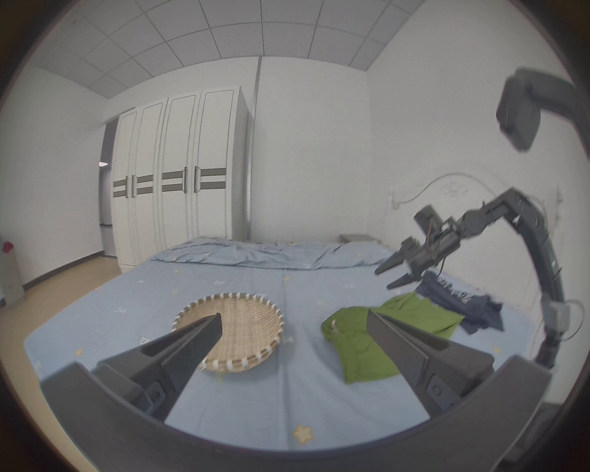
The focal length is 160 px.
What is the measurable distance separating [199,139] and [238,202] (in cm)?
72.0

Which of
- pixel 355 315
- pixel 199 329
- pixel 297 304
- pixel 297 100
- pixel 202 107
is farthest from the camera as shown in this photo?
pixel 297 100

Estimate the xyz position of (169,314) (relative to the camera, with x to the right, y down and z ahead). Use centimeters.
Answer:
(-42.6, 26.5, 42.1)

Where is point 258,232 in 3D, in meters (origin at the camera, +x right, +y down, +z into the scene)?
(-0.448, -0.050, 1.933)

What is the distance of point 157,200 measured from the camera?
123.7 cm

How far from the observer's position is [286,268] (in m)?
0.893

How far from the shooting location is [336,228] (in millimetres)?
2008

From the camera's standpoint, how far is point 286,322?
45.9 centimetres

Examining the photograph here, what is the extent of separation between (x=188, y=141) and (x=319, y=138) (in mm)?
1461

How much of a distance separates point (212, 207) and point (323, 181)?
1.298 meters

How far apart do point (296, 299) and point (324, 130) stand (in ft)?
6.540

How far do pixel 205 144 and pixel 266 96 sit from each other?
1.118 m

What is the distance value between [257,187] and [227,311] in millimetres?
1617

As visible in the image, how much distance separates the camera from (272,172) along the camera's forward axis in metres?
1.819

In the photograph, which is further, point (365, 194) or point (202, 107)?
point (365, 194)

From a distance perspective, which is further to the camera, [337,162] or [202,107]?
[337,162]

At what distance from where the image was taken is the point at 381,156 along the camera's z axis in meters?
1.605

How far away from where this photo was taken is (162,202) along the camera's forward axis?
1250 mm

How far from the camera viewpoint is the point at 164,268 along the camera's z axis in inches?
29.70

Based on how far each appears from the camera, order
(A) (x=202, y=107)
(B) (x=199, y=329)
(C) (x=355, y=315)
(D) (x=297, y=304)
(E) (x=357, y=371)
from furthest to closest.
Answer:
(A) (x=202, y=107), (D) (x=297, y=304), (C) (x=355, y=315), (E) (x=357, y=371), (B) (x=199, y=329)

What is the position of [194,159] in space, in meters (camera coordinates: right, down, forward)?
(-0.907, -0.696, 1.219)

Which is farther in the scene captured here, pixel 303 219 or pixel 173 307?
pixel 303 219

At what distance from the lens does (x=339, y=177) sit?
1.896 metres
